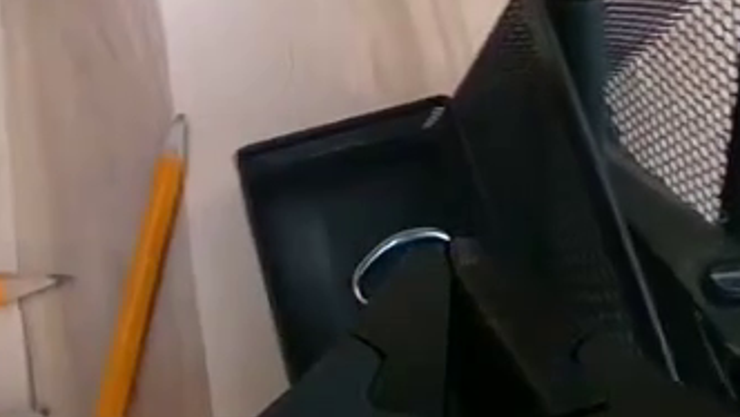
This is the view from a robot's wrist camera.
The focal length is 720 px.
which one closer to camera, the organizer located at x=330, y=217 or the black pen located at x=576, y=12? Going with the black pen.
